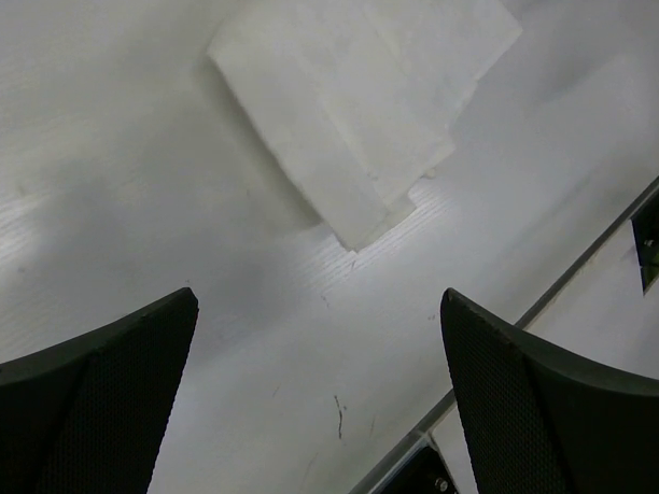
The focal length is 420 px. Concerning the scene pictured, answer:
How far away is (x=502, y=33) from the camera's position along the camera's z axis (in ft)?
1.140

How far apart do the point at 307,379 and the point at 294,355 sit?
0.080ft

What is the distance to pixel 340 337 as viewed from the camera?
34.8 centimetres

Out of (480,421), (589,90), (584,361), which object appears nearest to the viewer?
(584,361)

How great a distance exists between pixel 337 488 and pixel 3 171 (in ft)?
1.105

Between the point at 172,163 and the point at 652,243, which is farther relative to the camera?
the point at 652,243

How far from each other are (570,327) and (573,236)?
0.112 meters

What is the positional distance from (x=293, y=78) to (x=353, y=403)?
262 mm

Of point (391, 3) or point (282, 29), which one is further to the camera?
point (391, 3)

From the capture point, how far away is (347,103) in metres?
0.280

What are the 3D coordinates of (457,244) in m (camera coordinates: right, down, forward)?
(0.123, -0.002, 0.406)

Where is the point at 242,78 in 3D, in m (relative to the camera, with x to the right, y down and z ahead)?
(-0.050, -0.097, 0.242)

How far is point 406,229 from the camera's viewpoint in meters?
0.373

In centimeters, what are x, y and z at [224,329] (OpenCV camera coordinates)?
(-7.4, 5.8, 29.7)

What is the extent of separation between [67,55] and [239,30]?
0.097 m

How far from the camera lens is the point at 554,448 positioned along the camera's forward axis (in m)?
0.072

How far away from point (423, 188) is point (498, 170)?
0.334 ft

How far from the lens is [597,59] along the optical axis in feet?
1.627

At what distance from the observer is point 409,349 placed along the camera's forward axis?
38.8 centimetres

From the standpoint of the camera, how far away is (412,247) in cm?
37.8

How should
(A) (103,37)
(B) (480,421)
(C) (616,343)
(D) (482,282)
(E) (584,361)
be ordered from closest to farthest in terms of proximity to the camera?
(E) (584,361), (B) (480,421), (A) (103,37), (D) (482,282), (C) (616,343)

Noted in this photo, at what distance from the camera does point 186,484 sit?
0.295m

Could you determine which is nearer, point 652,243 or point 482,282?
point 482,282
